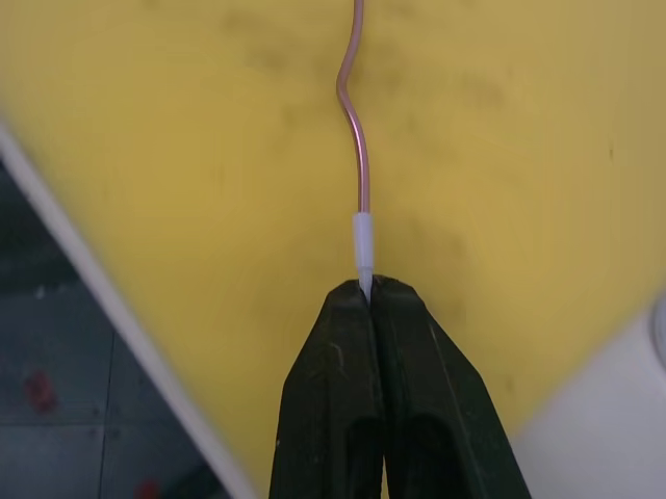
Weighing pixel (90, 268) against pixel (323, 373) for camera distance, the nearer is pixel (323, 373).
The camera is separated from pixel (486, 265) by 13.5 cm.
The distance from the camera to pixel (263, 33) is 13.5 cm.
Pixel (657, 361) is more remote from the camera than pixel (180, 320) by 3.5 cm.
